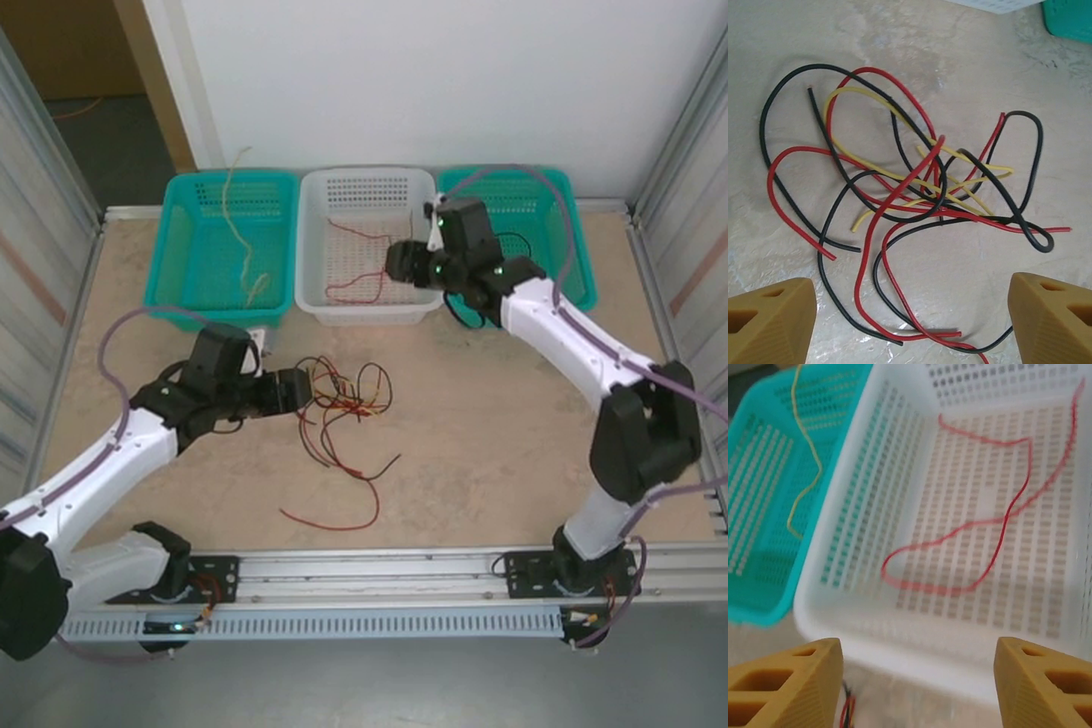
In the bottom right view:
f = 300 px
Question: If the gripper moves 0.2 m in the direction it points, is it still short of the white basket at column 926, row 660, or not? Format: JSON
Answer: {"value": false}

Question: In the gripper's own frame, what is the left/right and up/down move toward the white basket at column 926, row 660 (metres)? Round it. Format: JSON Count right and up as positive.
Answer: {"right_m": 0.00, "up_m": -0.09}

